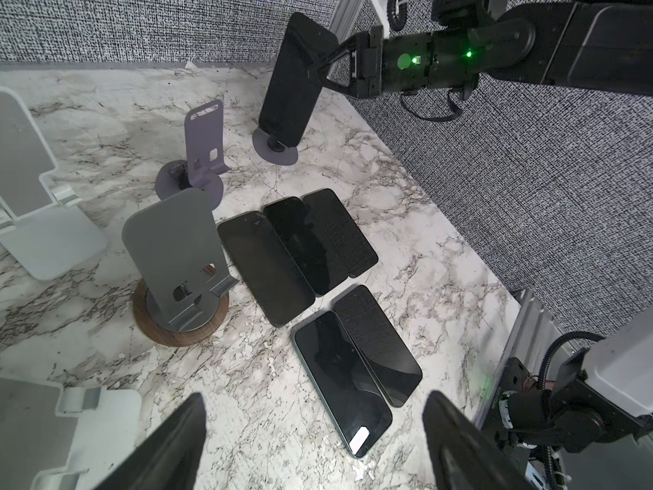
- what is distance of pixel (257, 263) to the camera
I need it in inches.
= 13.7
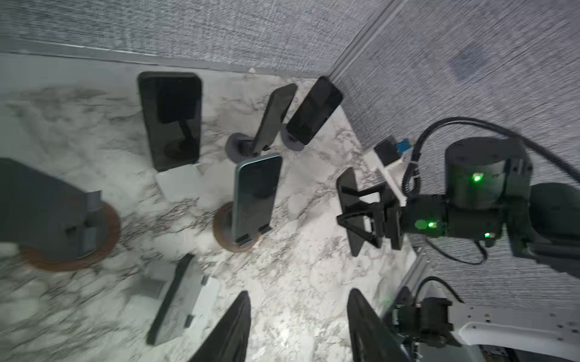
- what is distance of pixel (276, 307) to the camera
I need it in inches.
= 15.2
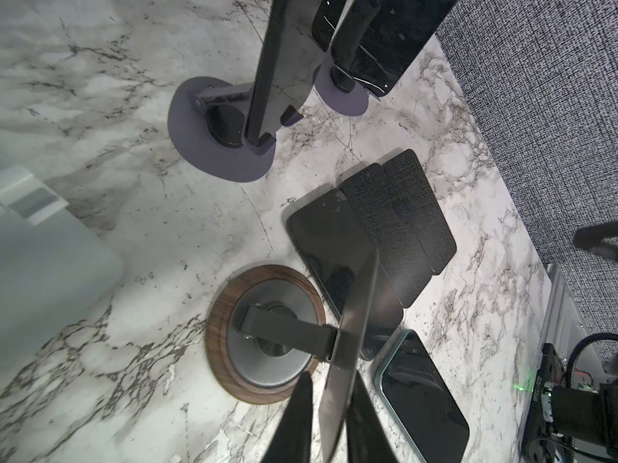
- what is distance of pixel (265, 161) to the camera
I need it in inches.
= 9.1
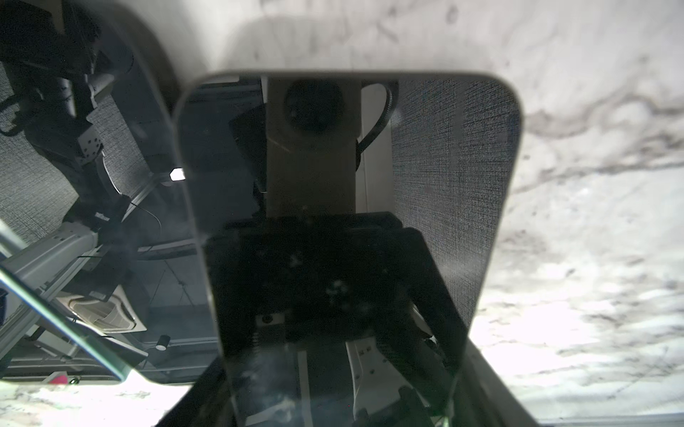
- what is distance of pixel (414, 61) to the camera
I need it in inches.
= 2.0
